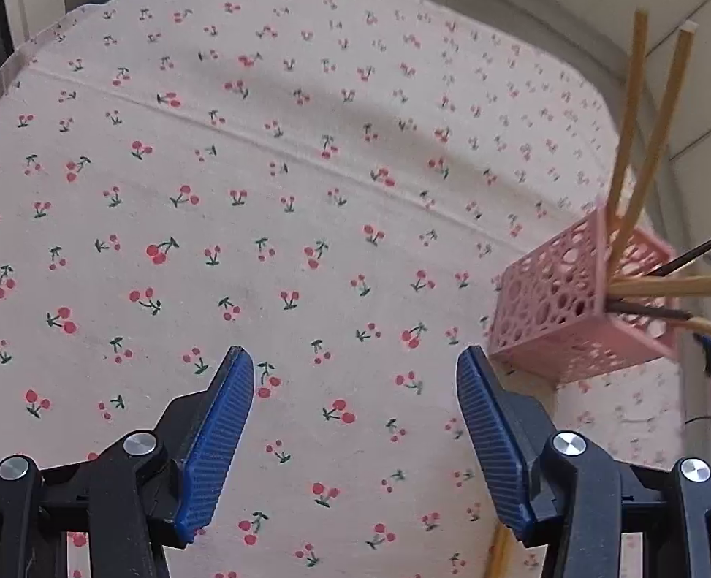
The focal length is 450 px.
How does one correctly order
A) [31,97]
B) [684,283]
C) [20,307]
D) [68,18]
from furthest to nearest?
1. [68,18]
2. [31,97]
3. [20,307]
4. [684,283]

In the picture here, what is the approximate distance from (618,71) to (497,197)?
117.1cm

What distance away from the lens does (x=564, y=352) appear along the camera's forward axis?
0.803 feet

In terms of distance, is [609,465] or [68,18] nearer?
[609,465]

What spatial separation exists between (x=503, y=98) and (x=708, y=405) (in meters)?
0.752

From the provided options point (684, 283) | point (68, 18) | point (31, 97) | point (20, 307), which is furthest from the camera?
point (68, 18)

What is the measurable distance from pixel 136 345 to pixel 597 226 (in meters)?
0.249

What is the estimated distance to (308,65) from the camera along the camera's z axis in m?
0.298

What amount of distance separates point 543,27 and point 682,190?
587mm

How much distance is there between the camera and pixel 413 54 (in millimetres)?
343

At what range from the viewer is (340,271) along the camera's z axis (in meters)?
0.262

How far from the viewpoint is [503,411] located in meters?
0.090

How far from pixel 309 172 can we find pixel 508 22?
0.990 metres

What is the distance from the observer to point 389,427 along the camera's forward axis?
0.795 feet

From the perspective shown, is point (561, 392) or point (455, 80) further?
point (455, 80)

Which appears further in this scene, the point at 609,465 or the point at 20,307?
the point at 20,307

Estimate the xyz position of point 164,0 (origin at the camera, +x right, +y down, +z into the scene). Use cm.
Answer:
(-15.4, -22.5, 28.1)

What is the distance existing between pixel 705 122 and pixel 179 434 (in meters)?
1.182

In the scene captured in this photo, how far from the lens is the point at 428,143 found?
31.2cm

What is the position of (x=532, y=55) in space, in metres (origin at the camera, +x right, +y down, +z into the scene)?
(0.199, -0.257, 0.427)

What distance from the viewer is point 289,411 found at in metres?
0.225

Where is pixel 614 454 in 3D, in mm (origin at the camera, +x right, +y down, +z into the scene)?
(202, 135, 296)

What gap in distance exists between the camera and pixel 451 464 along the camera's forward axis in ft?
0.813
